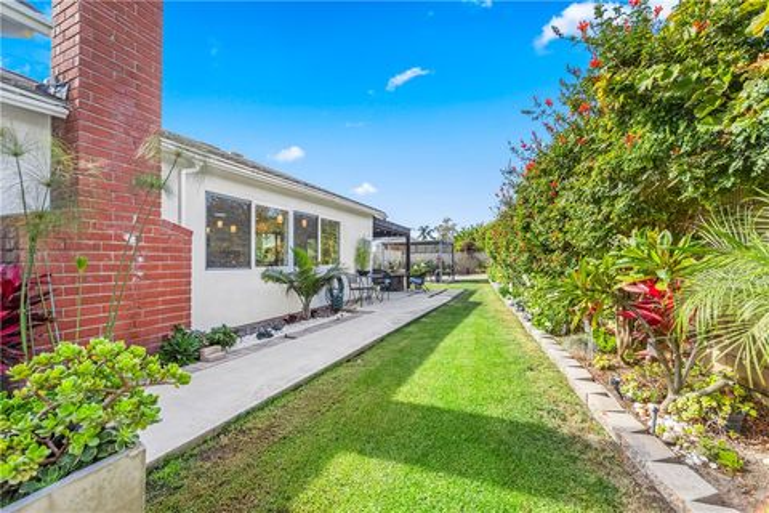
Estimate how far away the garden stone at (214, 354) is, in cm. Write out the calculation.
Edge pixels: (199, 356), (225, 351)
Actual span ≈ 40.8 cm
Span in the image = √((225 - 199)² + (356 - 351)²) = 26 px
Focal length ≈ 360 px
Depth = focal length × actual span / span in the image = 360 × 40.8 / 26 = 564.9 cm
